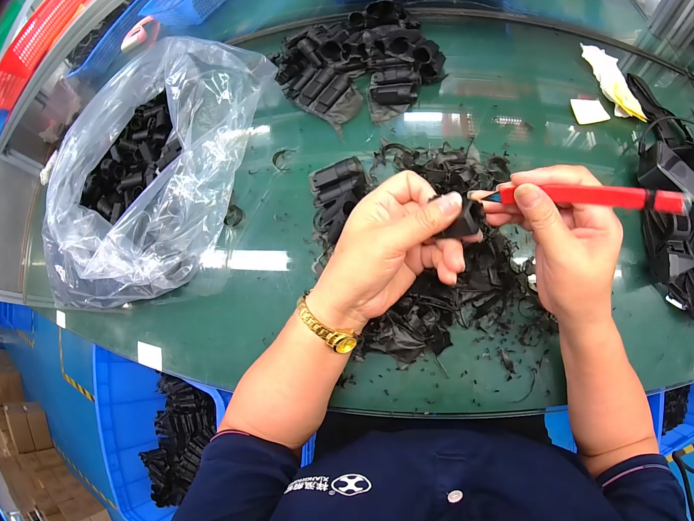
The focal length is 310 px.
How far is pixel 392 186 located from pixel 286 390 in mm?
195

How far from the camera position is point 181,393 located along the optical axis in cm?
72.5

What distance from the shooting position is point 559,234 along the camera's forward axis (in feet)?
0.536

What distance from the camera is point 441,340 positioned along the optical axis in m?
0.299

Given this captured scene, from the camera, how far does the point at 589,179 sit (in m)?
0.148

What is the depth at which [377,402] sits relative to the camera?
31.2cm

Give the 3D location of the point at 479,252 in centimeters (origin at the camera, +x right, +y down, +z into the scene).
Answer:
(13.8, -0.9, 30.4)

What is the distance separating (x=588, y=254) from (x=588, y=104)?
31.8cm

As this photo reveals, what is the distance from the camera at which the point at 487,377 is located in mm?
288

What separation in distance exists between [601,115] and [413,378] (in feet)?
1.426

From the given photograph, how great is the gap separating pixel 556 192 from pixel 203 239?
40.9 centimetres

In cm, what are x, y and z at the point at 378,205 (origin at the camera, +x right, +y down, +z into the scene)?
(2.4, -4.2, 23.2)

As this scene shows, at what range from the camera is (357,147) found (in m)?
0.375

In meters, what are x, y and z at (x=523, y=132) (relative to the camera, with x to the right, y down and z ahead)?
(0.415, -0.319, 0.621)

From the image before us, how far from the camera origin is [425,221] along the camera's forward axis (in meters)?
0.208

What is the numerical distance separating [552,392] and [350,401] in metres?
0.227

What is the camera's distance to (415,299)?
0.299 m
